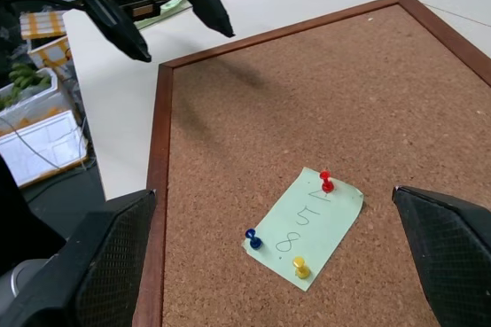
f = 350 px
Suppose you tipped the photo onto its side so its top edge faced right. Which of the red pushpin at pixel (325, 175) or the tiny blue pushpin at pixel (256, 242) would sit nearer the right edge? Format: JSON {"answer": "the red pushpin"}
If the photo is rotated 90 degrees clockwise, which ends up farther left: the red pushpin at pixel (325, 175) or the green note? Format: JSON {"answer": "the green note"}
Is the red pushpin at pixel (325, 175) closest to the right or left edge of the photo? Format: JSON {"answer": "right"}
